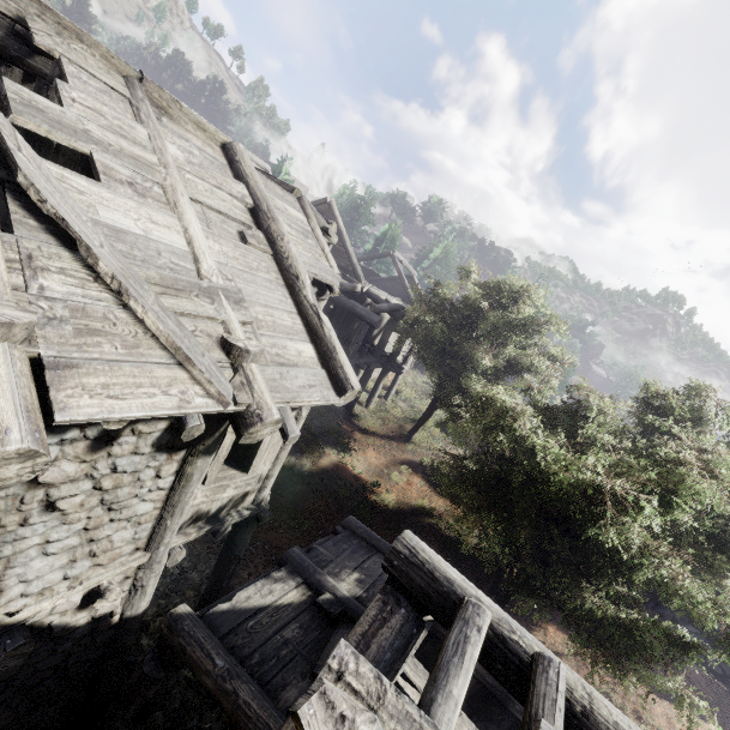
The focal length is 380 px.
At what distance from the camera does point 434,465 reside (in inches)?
701

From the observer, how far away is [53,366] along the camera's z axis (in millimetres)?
3122

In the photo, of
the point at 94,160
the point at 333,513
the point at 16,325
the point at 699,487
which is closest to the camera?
the point at 16,325

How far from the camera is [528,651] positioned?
294 centimetres

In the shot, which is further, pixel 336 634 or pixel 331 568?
pixel 331 568

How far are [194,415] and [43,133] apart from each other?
383cm

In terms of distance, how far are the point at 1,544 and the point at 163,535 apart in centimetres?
190

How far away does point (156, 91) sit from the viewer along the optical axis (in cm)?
668

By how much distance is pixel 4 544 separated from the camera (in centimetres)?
368

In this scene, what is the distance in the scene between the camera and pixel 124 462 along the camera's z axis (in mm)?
4365

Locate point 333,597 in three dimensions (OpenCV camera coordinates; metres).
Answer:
(-0.53, 3.96, 6.51)

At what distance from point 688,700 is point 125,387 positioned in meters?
10.1

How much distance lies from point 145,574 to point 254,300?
4.28 meters

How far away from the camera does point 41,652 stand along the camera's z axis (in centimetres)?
470

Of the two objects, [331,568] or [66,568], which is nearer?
[66,568]

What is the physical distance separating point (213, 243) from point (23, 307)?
10.8ft

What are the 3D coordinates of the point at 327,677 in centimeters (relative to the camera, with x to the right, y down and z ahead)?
(-22, 186, 226)

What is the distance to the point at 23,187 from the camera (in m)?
3.63

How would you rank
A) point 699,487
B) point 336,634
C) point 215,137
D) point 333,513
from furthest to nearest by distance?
point 333,513, point 215,137, point 699,487, point 336,634

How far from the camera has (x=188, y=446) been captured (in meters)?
5.04

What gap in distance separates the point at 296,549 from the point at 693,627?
19.8 meters

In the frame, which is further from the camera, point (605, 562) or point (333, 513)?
point (333, 513)

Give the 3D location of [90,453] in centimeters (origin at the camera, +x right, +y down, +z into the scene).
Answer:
(-284, 92, 398)
